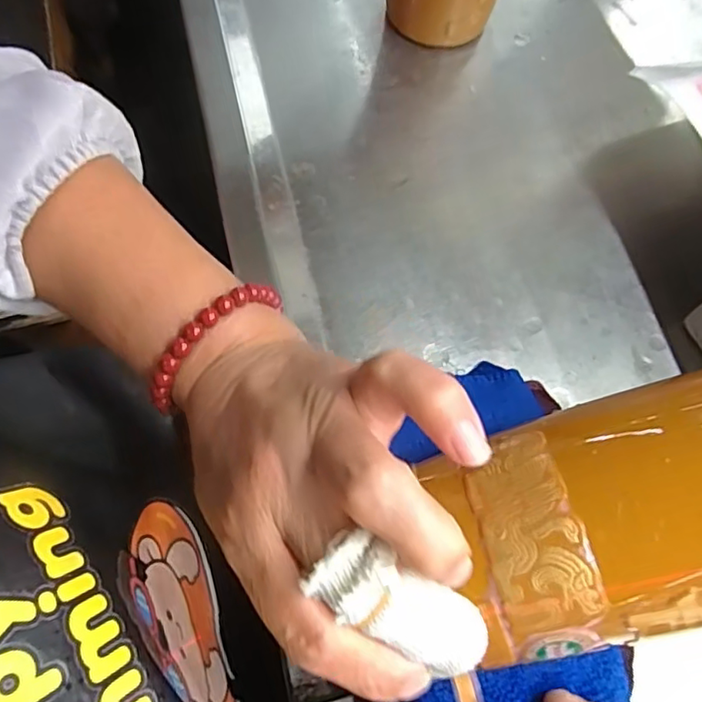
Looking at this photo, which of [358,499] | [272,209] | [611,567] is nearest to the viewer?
[358,499]

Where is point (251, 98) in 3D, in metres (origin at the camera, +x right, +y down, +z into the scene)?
(-0.087, -0.219, 0.520)

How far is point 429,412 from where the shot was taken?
16.1 centimetres

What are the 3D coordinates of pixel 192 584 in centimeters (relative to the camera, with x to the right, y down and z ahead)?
(-8.0, 11.9, 30.4)

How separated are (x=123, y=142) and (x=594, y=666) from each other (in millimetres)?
303

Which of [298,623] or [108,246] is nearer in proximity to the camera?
[298,623]

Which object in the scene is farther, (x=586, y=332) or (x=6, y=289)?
(x=586, y=332)

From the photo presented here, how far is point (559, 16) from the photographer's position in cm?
47.1

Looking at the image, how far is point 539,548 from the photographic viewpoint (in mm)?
190

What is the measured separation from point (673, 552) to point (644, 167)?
34.8cm

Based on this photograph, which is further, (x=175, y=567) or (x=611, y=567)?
(x=175, y=567)

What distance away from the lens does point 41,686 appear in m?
0.181

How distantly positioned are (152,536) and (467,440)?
0.185 metres

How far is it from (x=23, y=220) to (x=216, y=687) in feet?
0.751

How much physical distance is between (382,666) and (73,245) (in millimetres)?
192

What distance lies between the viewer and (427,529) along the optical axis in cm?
15.3

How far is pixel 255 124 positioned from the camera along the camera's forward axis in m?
0.541

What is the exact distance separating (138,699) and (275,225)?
19.19 inches

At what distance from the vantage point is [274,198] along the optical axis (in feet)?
1.978

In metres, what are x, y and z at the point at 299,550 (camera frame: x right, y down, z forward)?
(-0.015, 0.058, 0.173)

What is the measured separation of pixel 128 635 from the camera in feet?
0.689

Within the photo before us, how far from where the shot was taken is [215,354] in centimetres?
22.8

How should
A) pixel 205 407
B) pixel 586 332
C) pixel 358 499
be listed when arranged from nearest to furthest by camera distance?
pixel 358 499, pixel 205 407, pixel 586 332
